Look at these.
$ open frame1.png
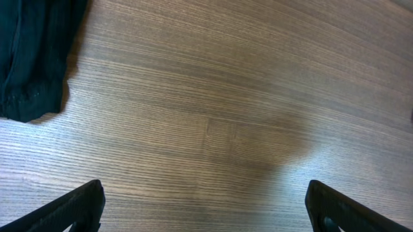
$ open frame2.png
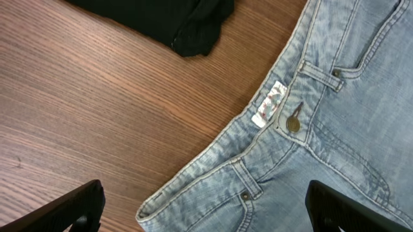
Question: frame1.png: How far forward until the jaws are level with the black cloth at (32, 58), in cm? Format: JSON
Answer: {"value_cm": 10.1}

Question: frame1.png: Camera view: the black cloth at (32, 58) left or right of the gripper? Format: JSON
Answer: {"value": "left"}

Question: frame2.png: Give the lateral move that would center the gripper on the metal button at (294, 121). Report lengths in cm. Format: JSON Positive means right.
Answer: {"right_cm": 9.6}

